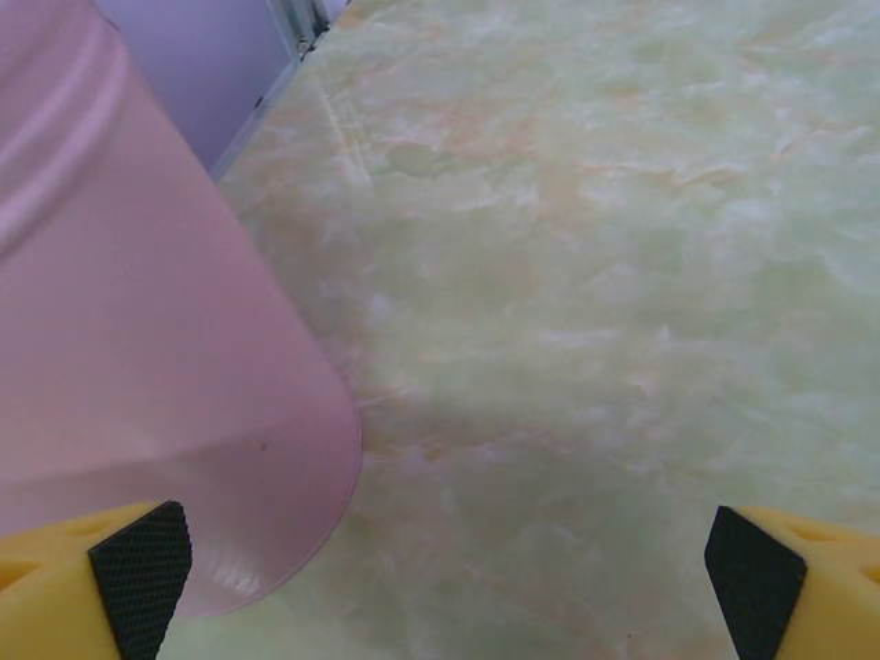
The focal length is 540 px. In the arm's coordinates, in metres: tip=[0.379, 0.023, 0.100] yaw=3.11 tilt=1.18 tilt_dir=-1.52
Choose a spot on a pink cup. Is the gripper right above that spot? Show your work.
Pink cup: at (138, 344)
Spot straight below the gripper: (496, 600)
Error right in the picture ≈ -0.056 m
Error up in the picture ≈ 0.023 m
Picture right, in the arm's axes = (cos(yaw), sin(yaw)) = (cos(3.11), sin(3.11)) = (-1.000, 0.032)
Picture up, in the arm's axes = (-sin(yaw), cos(yaw)) = (-0.032, -1.000)
Move = error right × picture right + error up × picture up = -0.056 × (-1.000, 0.032) + 0.023 × (-0.032, -1.000) = (0.055, -0.025) m
Target = tip + move = (0.379, 0.023) + (0.055, -0.025) = (0.434, -0.002) m
Length of the move = √(0.055² + (-0.025)²) = 0.060 m
Lined up (within 0.02 m)? 0.060 ≥ 0.02, so no
